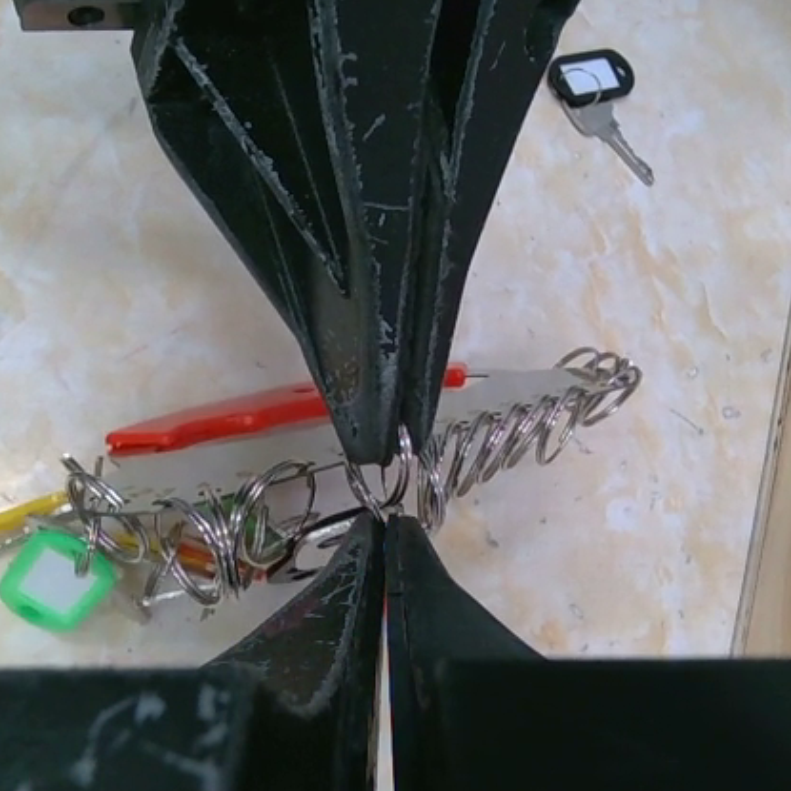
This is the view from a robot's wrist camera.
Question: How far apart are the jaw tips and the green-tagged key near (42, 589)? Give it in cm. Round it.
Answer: Close to 10cm.

